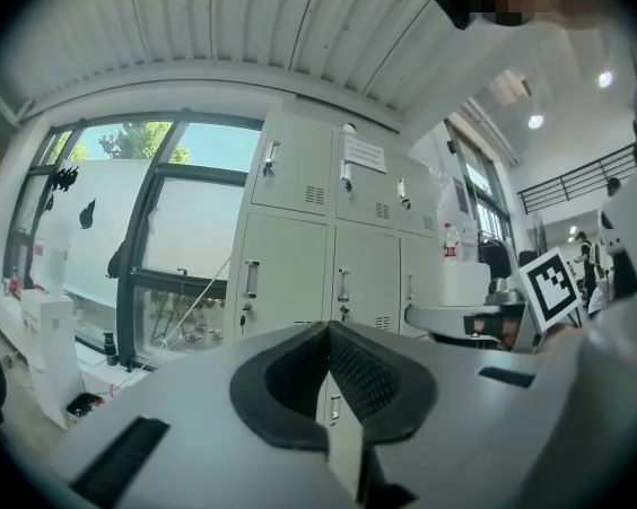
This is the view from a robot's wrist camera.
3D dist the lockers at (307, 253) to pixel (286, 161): 13.5 in
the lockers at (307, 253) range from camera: 21.4 in
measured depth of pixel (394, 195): 27.4 in
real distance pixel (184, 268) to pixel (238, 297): 35.5 in
